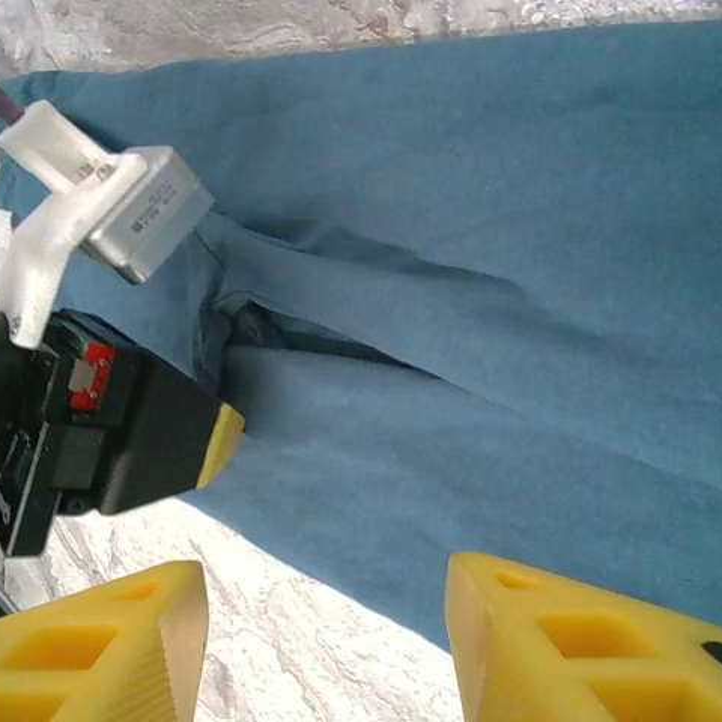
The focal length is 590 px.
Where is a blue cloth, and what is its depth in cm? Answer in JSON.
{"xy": [486, 286], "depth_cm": 20.3}
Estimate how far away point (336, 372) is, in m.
0.239
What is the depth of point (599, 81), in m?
0.181
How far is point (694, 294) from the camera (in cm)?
16.5
